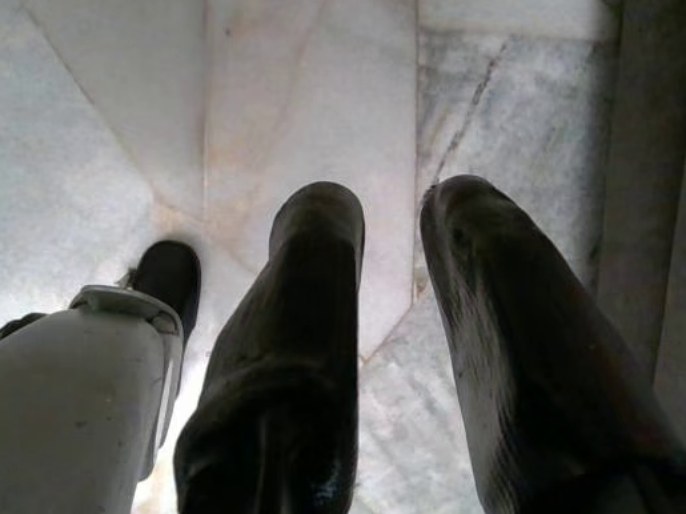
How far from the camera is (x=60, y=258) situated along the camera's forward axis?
58.9 cm

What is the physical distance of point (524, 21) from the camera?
0.668 metres

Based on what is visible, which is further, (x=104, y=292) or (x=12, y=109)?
(x=12, y=109)

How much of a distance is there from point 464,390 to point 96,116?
1.969ft

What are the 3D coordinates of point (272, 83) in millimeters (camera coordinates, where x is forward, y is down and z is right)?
(612, -195, -79)

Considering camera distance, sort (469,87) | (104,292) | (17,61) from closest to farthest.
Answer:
(104,292) → (17,61) → (469,87)

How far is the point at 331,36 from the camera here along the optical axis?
62.0 centimetres

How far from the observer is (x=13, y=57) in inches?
22.25

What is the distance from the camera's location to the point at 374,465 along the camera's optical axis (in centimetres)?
74.0

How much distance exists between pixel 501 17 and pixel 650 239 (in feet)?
1.047

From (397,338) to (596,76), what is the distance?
1.394ft

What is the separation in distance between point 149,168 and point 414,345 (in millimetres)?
390

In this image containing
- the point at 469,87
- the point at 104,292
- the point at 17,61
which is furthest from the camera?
the point at 469,87

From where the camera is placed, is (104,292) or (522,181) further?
(522,181)

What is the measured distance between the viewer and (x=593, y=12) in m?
0.687

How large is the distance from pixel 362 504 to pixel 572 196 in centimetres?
50.4

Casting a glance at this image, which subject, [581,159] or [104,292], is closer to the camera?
[104,292]

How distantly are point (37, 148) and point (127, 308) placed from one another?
35.0 centimetres

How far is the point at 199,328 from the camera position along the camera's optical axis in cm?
62.5

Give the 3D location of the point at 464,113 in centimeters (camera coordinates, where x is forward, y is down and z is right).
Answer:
(65.9, -17.4, 14.8)

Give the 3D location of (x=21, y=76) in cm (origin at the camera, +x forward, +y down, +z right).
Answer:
(56.8, -18.7, -33.3)

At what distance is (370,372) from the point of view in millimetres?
713

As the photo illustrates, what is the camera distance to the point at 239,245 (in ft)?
2.035
